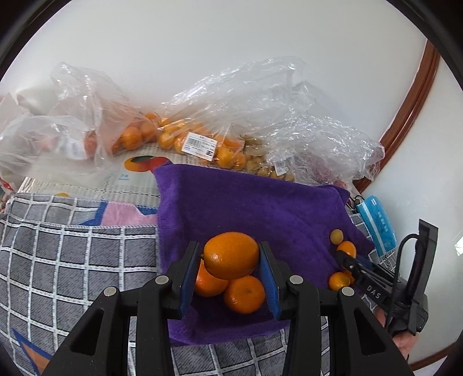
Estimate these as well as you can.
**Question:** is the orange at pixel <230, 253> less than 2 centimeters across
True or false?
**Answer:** False

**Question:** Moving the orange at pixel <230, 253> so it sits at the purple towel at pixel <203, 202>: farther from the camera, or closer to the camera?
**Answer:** Farther

